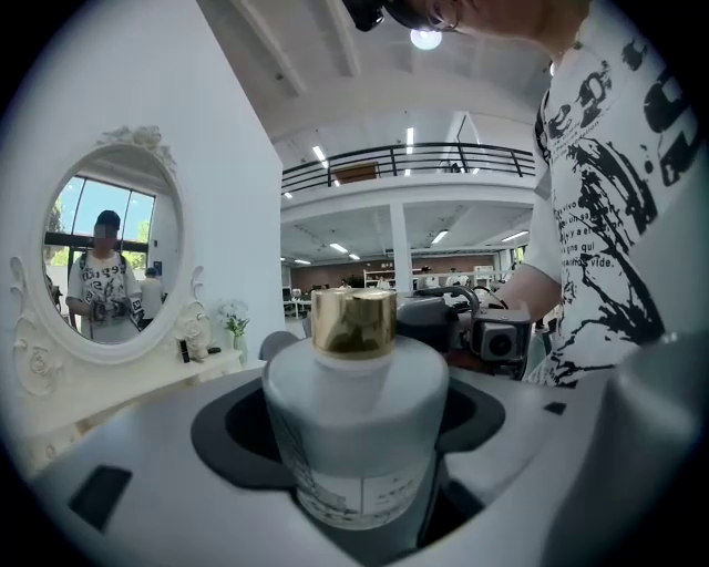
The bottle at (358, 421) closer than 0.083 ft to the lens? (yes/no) No.
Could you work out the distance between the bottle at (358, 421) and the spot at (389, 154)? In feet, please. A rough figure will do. 12 ft.
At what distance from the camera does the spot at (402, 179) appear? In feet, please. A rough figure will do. 8 ft.
